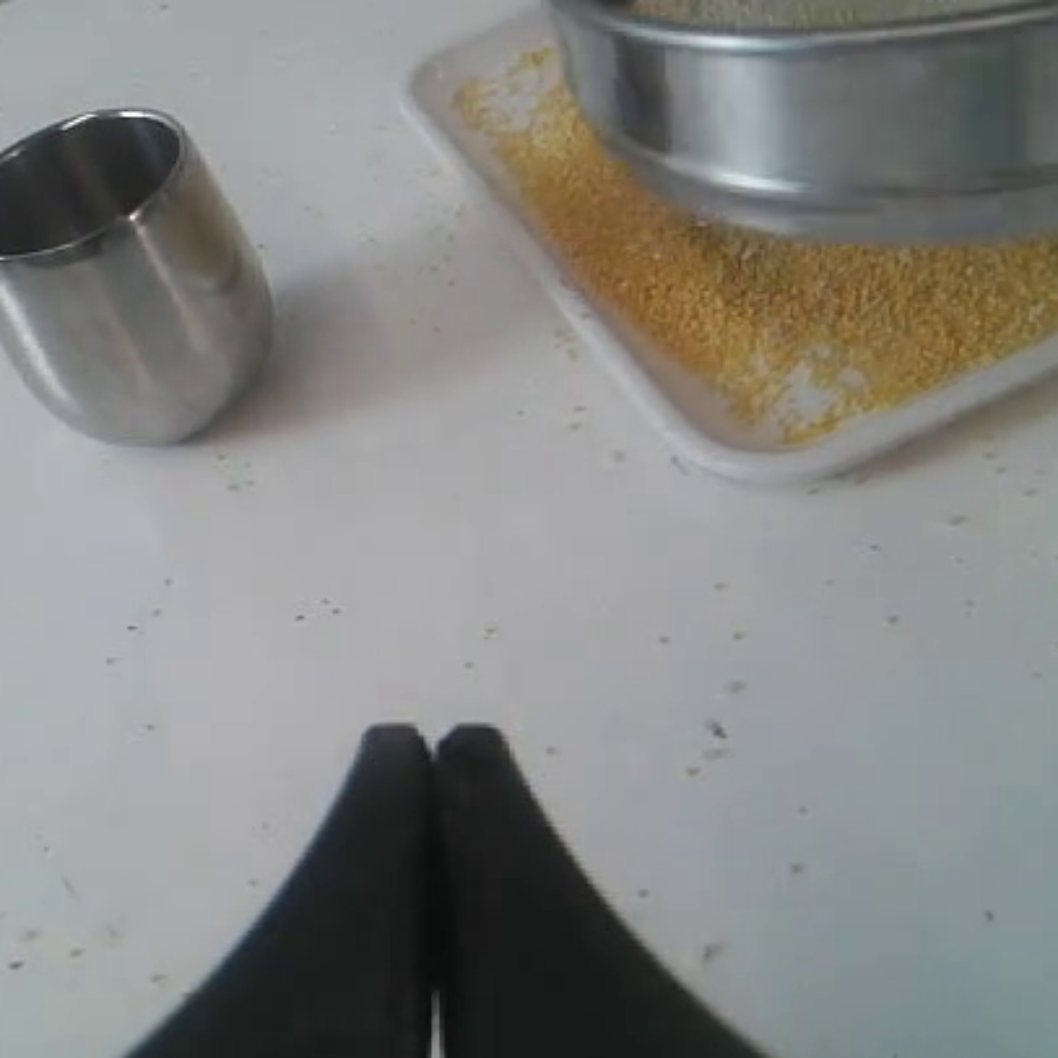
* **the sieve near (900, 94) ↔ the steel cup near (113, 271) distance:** 18.5 centimetres
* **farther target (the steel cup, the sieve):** The steel cup
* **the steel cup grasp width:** 7.0 centimetres
